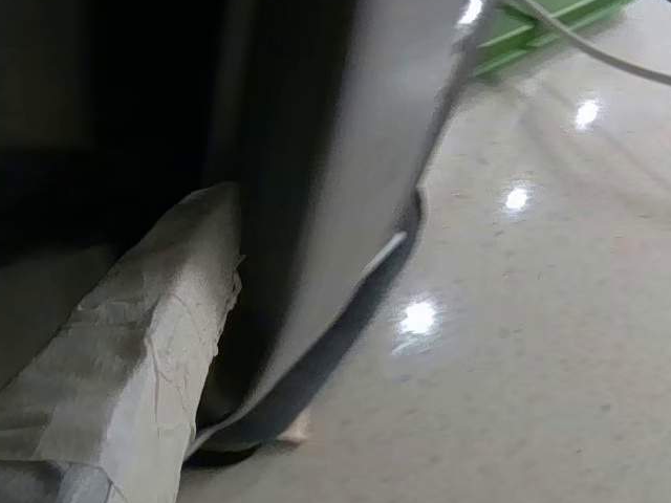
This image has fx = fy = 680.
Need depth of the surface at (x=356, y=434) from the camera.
Roughly 27.4 centimetres from the viewpoint.
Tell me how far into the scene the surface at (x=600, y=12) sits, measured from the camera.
The surface at (x=600, y=12) sits about 52.1 centimetres away.
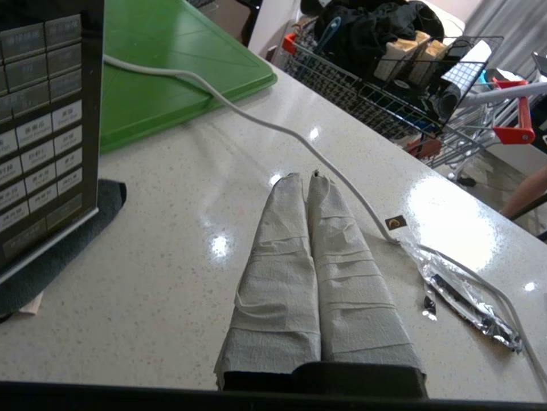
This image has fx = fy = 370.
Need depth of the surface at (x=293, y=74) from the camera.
Roughly 115.5 centimetres from the viewpoint.
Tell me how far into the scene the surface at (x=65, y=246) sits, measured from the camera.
The surface at (x=65, y=246) sits about 29.7 centimetres away.
